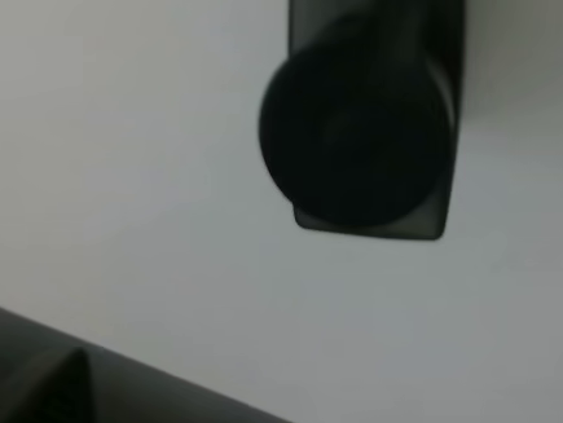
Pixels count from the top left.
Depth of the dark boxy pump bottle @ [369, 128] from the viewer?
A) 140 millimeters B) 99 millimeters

A

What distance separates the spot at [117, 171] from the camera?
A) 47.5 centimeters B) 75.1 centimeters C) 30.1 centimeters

C

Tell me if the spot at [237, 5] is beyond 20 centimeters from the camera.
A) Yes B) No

A

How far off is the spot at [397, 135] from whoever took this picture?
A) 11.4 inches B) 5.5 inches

B

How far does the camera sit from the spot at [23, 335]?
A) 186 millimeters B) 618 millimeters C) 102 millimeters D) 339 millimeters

D

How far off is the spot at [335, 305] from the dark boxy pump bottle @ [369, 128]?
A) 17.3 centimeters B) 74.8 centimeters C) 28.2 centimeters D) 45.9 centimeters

A

